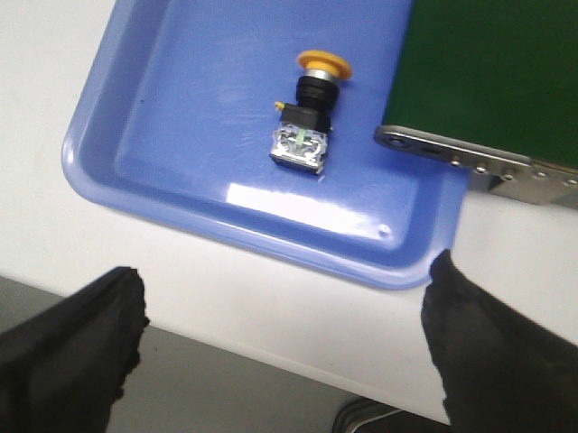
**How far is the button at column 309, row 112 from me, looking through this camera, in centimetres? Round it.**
29 cm

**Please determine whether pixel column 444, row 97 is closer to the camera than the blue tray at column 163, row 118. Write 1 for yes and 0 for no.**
1

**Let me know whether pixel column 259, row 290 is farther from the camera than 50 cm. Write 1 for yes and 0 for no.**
0

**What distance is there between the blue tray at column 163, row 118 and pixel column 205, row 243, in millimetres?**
101 mm

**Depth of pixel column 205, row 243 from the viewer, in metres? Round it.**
0.31 m

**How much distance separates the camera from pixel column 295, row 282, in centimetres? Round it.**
30 cm

